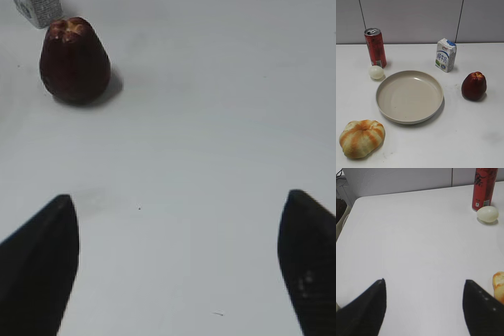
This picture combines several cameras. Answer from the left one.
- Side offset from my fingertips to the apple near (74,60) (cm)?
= left by 10.2
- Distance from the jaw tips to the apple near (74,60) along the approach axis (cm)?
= 31.6
